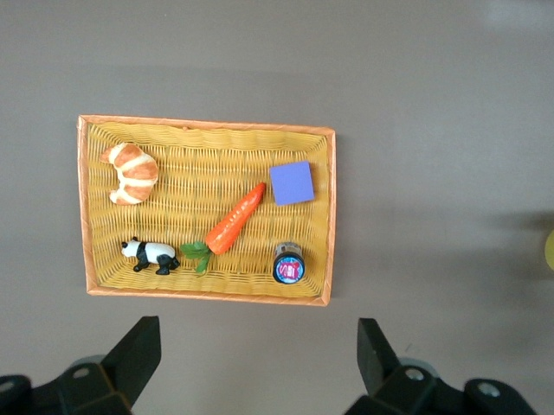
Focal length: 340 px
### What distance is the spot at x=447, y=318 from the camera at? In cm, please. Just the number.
61.6

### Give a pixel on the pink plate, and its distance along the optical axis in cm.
not in the image

